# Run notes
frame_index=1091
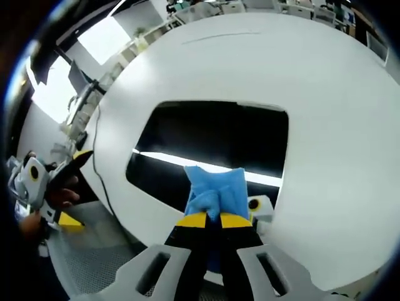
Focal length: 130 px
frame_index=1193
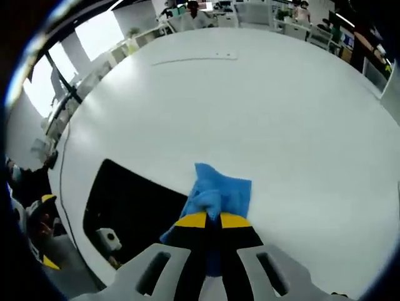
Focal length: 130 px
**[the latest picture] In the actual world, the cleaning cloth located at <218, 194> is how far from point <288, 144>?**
The distance is about 124 millimeters.

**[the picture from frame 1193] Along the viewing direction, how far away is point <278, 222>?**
Around 118 millimeters.

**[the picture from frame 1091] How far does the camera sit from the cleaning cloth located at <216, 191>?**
Around 111 millimeters.

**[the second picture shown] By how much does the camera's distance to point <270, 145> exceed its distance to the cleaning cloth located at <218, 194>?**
I'd say 52 millimeters.

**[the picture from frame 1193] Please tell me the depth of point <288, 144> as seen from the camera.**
Depth: 158 millimeters.

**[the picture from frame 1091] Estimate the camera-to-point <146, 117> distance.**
It's roughly 243 millimeters from the lens.

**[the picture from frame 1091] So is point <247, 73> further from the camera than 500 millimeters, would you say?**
Nope.

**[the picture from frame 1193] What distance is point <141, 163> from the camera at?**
The camera is 178 millimeters from point <141, 163>.

